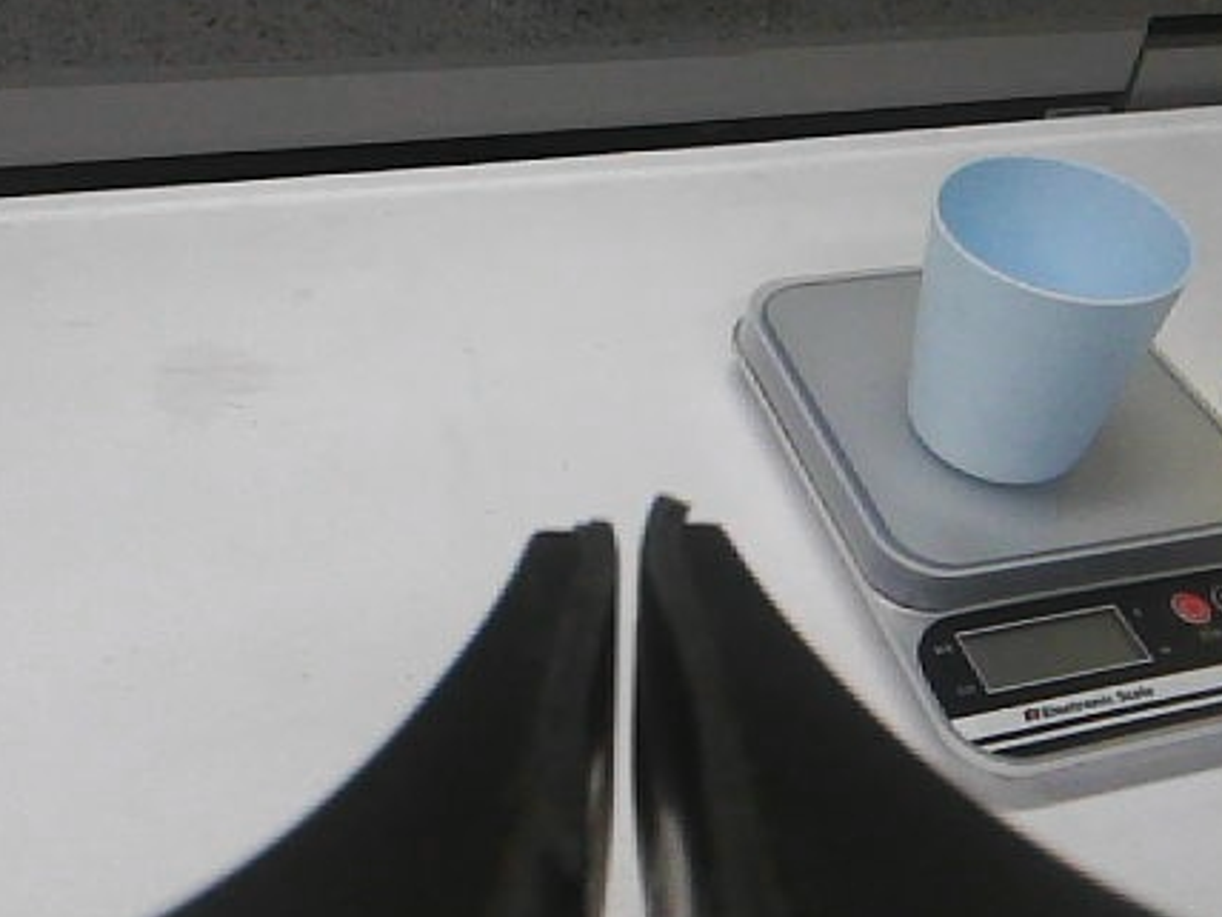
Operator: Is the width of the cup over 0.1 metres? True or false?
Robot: false
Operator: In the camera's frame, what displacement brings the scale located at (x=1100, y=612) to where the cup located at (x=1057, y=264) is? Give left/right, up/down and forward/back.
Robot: 0.005 metres left, then 0.105 metres up, then 0.026 metres forward
